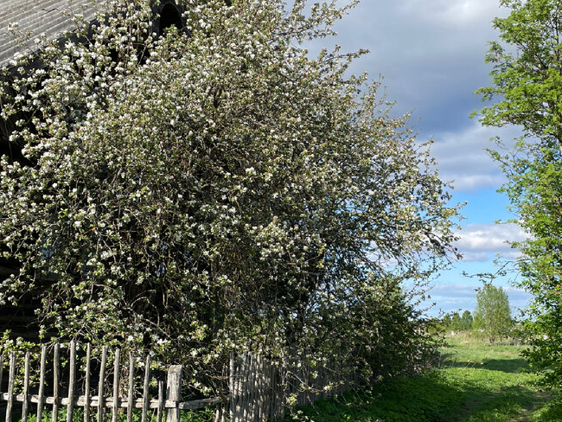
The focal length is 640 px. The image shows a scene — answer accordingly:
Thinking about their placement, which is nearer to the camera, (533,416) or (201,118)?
(201,118)

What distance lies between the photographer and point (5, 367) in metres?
9.00

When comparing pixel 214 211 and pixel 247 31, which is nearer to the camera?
pixel 214 211

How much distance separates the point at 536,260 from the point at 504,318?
1997 inches

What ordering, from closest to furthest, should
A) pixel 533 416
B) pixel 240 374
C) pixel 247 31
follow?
pixel 240 374
pixel 247 31
pixel 533 416

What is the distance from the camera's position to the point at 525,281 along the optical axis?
1328cm

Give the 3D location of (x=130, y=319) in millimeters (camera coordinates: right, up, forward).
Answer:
(-2279, -1658, 9683)

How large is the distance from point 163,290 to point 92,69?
12.0 ft

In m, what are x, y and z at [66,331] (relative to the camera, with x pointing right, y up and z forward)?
(-3.07, -1.73, 9.13)

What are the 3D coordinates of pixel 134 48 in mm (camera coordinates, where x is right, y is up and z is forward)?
(-2494, 2755, 11032)

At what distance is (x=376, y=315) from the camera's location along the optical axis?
11547 millimetres

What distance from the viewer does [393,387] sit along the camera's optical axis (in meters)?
15.0

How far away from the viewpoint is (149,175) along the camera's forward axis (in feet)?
31.4

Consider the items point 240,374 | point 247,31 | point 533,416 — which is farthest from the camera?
point 533,416

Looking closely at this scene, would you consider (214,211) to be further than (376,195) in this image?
No

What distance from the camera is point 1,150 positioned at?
38.2 feet

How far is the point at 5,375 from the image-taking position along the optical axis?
361 inches

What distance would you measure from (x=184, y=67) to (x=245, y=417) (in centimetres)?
537

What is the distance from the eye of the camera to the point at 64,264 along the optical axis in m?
9.72

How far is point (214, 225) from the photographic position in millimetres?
9256

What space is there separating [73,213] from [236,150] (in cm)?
266

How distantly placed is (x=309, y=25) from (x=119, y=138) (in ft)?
16.0

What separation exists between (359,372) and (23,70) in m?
8.32
